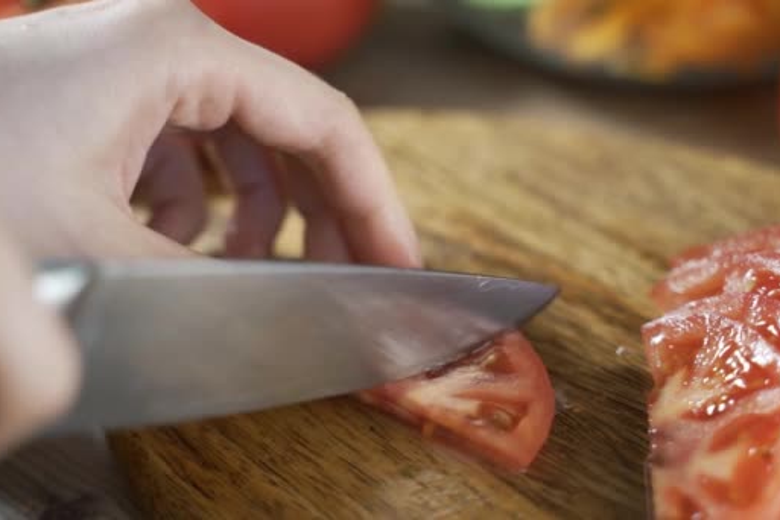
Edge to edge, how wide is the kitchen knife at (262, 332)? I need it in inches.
Best guess: 1.7 in.
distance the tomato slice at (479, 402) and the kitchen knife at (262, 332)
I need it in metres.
They're about 0.105 m apart.
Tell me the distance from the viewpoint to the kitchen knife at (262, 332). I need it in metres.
Approximately 0.499 m.
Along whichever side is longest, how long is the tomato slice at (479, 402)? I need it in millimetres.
Roughly 69 mm at its longest.
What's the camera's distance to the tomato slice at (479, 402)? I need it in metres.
Looks like 0.572 m.
